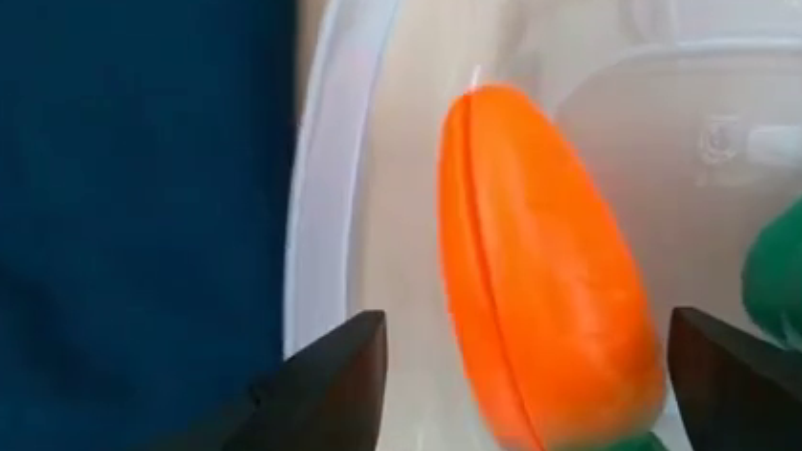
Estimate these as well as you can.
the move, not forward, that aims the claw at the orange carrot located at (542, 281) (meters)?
0.002 m to the right / 0.012 m up

